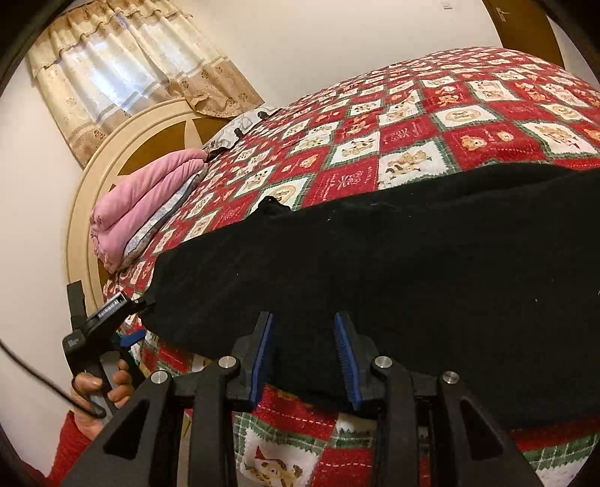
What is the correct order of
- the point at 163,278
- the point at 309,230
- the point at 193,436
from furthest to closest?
the point at 163,278 → the point at 309,230 → the point at 193,436

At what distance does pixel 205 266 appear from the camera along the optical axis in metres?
0.25

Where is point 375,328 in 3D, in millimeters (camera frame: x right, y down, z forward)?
(39, 37, 113)

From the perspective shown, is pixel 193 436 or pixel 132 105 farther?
pixel 132 105

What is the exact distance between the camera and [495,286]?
0.08m

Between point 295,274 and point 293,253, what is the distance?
20 mm

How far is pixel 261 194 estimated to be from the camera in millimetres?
329

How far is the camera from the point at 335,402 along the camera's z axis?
0.10m

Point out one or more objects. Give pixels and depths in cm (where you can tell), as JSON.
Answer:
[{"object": "round cream headboard", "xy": [112, 149]}, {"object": "folded pink blanket", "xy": [146, 198], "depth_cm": 65.0}]

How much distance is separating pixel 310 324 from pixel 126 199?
2.566 feet

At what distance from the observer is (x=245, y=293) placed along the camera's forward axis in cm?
18.8

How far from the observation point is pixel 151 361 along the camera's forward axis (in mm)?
263

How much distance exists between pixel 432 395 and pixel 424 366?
3.0 centimetres

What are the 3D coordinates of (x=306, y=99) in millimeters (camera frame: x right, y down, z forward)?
(30, -885, 1073)

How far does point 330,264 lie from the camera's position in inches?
6.07

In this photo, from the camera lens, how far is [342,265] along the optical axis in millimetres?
147

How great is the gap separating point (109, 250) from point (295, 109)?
95.6 centimetres

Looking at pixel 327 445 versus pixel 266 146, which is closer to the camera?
pixel 327 445
